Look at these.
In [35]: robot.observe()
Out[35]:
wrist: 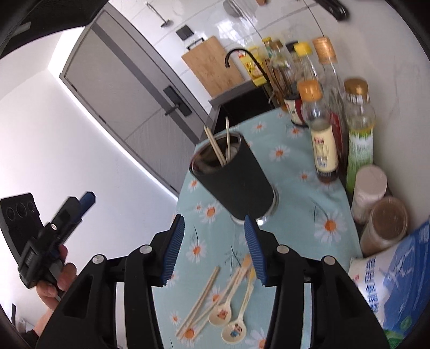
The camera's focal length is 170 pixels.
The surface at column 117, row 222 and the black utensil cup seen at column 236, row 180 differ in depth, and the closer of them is the black utensil cup seen at column 236, row 180.
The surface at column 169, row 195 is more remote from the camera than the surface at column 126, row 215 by 0.56 metres.
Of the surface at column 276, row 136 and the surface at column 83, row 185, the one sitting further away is the surface at column 83, row 185.
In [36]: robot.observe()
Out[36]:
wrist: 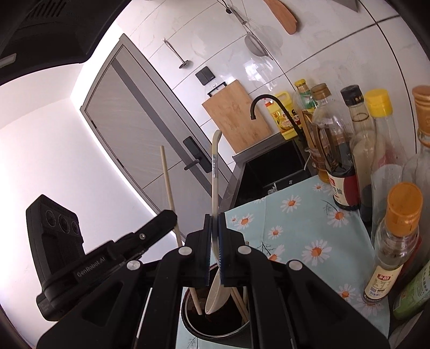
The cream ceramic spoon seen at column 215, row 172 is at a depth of 0.13 metres.
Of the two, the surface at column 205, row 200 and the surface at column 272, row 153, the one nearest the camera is the surface at column 272, row 153.
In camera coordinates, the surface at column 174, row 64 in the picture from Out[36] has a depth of 0.82 metres.
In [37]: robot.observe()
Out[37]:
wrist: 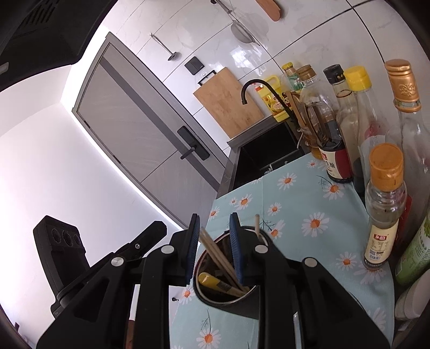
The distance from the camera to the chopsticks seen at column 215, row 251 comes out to 0.20 metres.
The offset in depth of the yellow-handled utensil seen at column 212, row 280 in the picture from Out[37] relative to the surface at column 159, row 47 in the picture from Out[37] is -0.56 metres.
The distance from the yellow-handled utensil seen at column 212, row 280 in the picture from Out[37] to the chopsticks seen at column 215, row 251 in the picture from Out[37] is 0.04 metres.
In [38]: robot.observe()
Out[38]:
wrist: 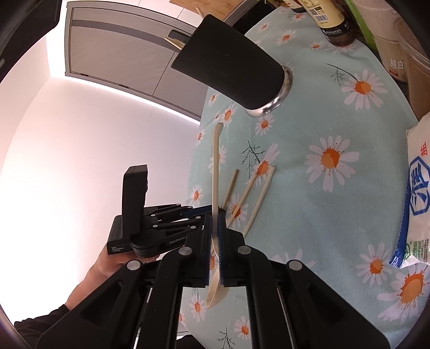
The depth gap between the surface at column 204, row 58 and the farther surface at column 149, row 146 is 1.30 metres.
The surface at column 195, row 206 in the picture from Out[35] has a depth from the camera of 0.48 metres.
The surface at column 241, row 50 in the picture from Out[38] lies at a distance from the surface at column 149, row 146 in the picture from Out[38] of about 1.45 metres.
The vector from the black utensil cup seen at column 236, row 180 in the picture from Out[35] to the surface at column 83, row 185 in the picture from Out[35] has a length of 1.42 metres.
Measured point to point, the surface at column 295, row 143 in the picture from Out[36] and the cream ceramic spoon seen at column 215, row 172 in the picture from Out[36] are 0.80 metres apart.
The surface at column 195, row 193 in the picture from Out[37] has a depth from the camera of 1.41 metres.
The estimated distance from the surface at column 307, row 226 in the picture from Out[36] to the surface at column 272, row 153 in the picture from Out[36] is 0.60 metres.
